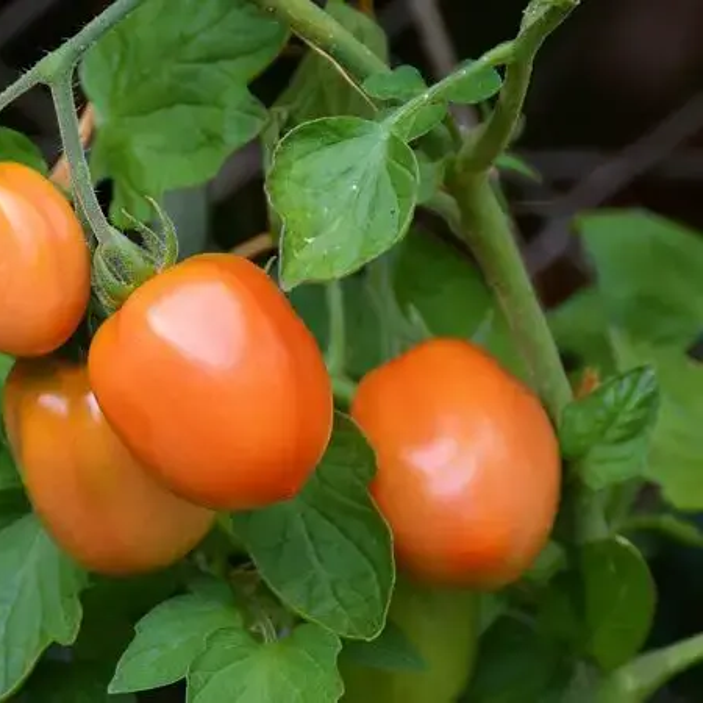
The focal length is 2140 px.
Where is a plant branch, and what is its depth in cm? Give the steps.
Position in the image: (511, 288)
Endpoints: (464, 178), (558, 419)
Size in the image = sqrt((558 - 464)**2 + (419 - 178)**2) = 259 px
Physical size ~ 6.5 cm
Depth = focal length * physical size / size in the image = 2140 * 6.5 / 259 = 53.7 cm
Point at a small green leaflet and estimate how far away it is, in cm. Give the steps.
Position in the image: (328, 542)
Endpoints: (333, 631), (336, 414)
Size in the image = sqrt((336 - 333)**2 + (631 - 414)**2) = 217 px
Physical size ~ 5.0 cm
Depth = focal length * physical size / size in the image = 2140 * 5.0 / 217 = 49.3 cm
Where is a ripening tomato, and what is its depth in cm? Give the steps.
Position in the image: (214, 383)
Endpoints: (149, 280), (292, 496)
Size in the image = sqrt((292 - 149)**2 + (496 - 280)**2) = 259 px
Physical size ~ 5.2 cm
Depth = focal length * physical size / size in the image = 2140 * 5.2 / 259 = 43.0 cm
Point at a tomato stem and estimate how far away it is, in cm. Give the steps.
Position in the image: (78, 161)
Endpoints: (58, 75), (99, 242)
Size in the image = sqrt((99 - 58)**2 + (242 - 75)**2) = 172 px
Physical size ~ 3.6 cm
Depth = focal length * physical size / size in the image = 2140 * 3.6 / 172 = 44.8 cm
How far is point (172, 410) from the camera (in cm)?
42.7
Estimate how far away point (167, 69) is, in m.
0.543
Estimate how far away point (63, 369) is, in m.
0.479
